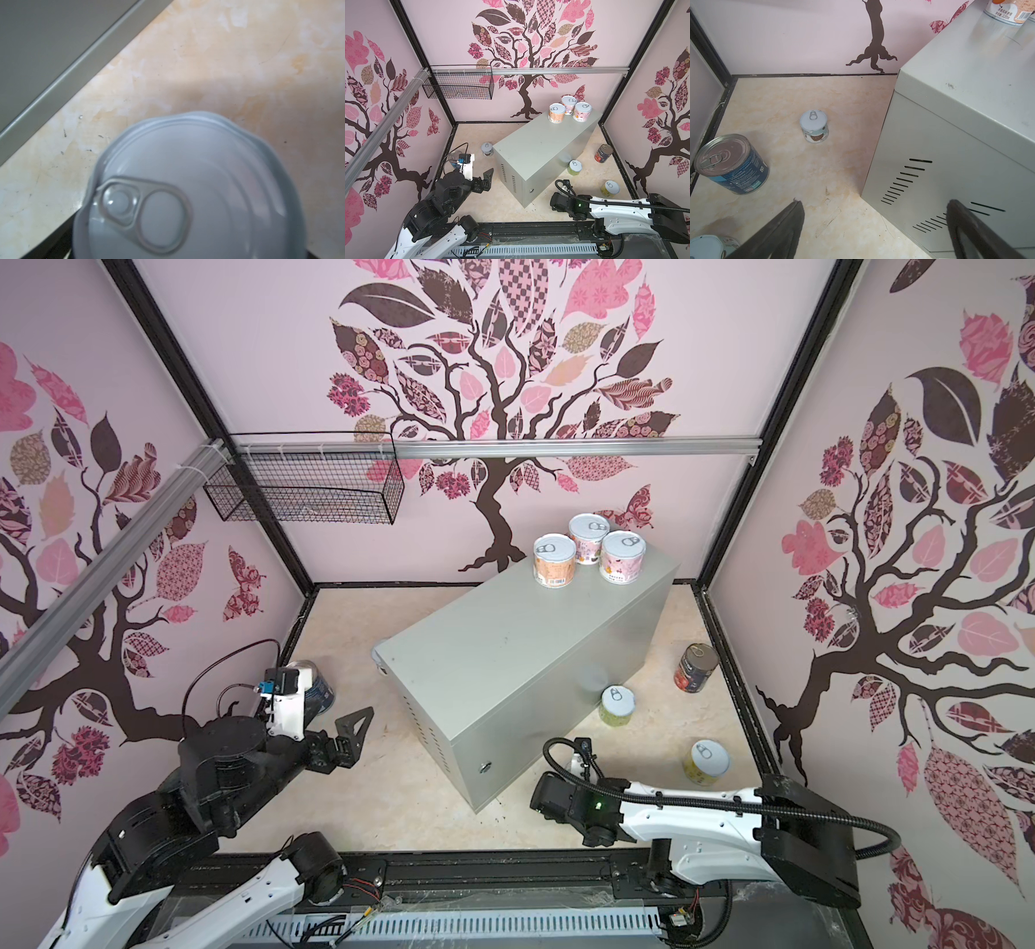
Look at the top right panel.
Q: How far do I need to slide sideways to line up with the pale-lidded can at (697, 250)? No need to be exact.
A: 28 cm left
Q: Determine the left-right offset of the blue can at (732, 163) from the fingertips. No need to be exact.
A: 27 cm left
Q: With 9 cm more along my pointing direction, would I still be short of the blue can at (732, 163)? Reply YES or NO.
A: YES
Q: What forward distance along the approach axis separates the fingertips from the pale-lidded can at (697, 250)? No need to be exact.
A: ~8 cm
